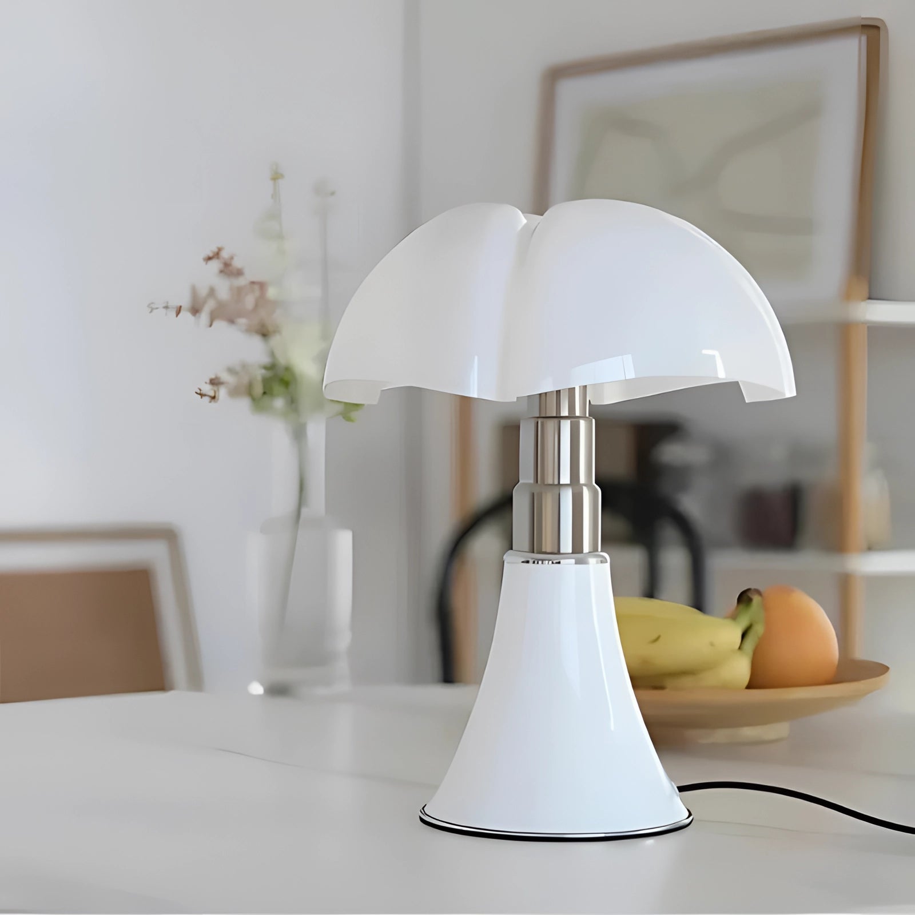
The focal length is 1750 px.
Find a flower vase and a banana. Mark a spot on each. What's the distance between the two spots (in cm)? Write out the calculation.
Flower vase: at (306, 585), depth ~ 167.6 cm
Banana: at (728, 663), depth ~ 132.1 cm
Difference in the image plane ~ 35.0 cm
Depth difference = 167.6 - 132.1 = 35.5 cm
Total distance = sqrt(difference in the image plane**2 + depth difference**2) = sqrt(35.0**2 + 35.5**2) = 49.9 cm
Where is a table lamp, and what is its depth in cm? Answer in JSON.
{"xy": [557, 571], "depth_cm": 107.3}
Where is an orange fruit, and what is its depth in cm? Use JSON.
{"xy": [794, 641], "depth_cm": 137.2}
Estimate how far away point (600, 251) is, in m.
1.036
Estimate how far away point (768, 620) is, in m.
1.372
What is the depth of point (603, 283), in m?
1.025
